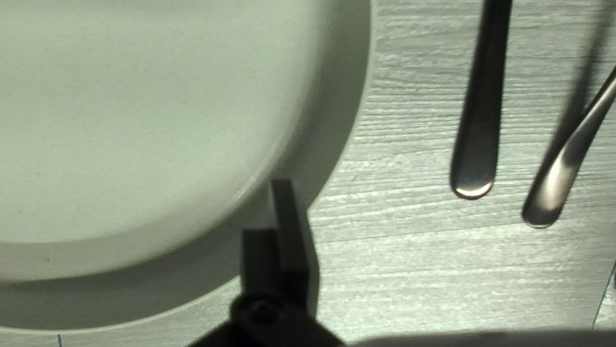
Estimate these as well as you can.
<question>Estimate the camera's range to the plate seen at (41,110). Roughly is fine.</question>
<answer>~0.23 metres</answer>
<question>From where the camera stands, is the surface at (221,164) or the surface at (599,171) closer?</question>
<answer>The surface at (221,164)</answer>
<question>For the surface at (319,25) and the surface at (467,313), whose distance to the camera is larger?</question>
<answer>The surface at (467,313)</answer>
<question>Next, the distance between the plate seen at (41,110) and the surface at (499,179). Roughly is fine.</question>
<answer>~0.22 metres</answer>
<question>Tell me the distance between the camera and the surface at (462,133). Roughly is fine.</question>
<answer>~0.28 metres</answer>
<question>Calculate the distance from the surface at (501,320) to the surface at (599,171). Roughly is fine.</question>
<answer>~0.10 metres</answer>
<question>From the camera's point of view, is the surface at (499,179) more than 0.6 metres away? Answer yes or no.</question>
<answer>No</answer>
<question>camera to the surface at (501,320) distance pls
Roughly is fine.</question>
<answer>~0.35 metres</answer>
